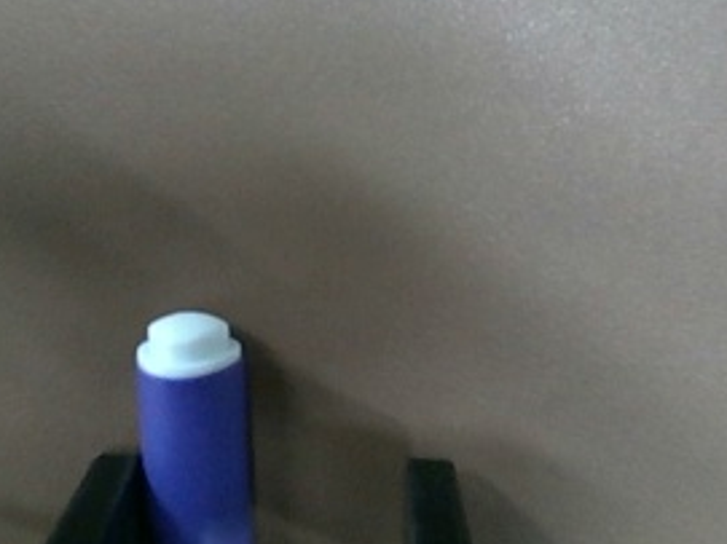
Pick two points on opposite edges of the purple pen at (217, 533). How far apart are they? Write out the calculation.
Physical size ≈ 1.5 cm
Endpoints: (152, 537), (254, 532)
Size in the image = √((254 − 152)² + (537 − 532)²) = 102 px
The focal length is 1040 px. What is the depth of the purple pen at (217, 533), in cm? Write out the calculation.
Distance = focal length × physical size / size in the image = 1040 × 1.5 / 102 = 15.3 cm
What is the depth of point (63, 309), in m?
0.154
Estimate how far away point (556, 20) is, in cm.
14.8
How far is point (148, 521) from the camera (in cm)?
15.1
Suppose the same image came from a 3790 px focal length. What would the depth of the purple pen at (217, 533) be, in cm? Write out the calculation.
Distance = focal length × physical size / size in the image = 3790 × 1.5 / 102 = 55.7 cm
